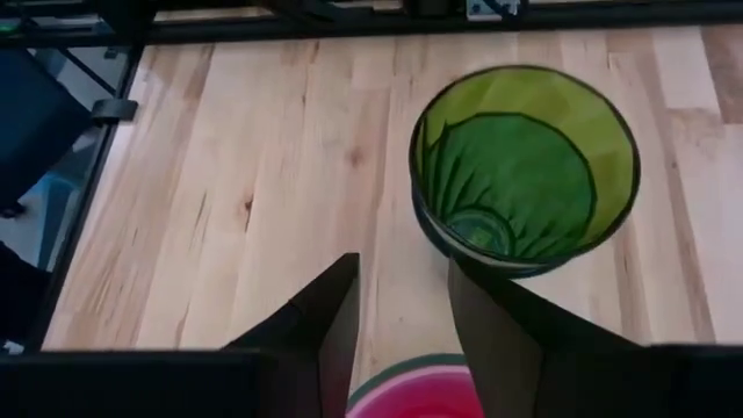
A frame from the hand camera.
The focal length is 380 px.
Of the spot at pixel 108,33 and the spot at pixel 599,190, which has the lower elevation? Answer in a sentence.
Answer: The spot at pixel 108,33 is lower.
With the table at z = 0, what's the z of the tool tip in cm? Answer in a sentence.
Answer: The tips are 22.5cm up.
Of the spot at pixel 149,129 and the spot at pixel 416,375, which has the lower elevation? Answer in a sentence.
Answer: It's the spot at pixel 149,129.
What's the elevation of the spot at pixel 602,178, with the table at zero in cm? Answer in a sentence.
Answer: Its height is 17.5cm.
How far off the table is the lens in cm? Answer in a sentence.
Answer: It's 33.5cm up.
